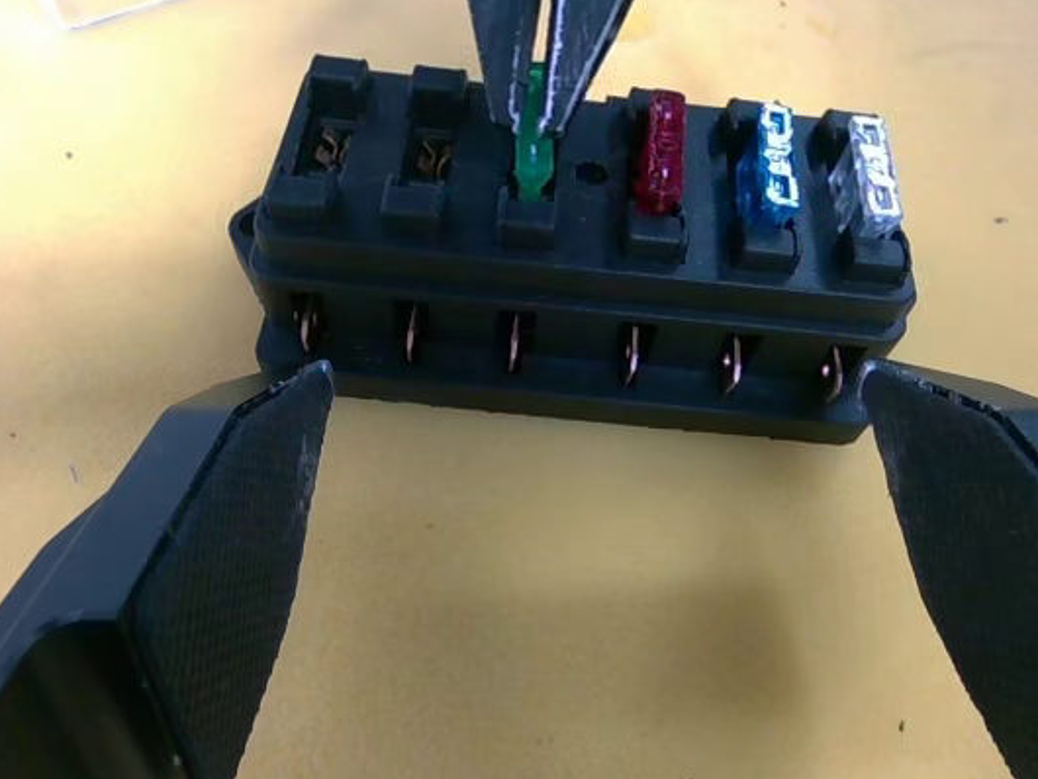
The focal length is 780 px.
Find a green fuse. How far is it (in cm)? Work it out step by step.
Position in the image: (533, 149)
Endpoints: (534, 65), (534, 200)
Size in pixels = 200 - 65 = 135 px
Physical size ≈ 1.8 cm
Depth = focal length · physical size / size in pixels = 780 · 1.8 / 135 = 10.4 cm
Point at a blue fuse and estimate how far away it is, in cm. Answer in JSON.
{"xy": [768, 194], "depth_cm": 10.6}
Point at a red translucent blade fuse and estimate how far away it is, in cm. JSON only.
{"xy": [660, 161], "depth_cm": 10.7}
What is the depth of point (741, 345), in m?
0.115
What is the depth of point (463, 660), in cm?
10.4
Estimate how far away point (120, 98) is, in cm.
15.5
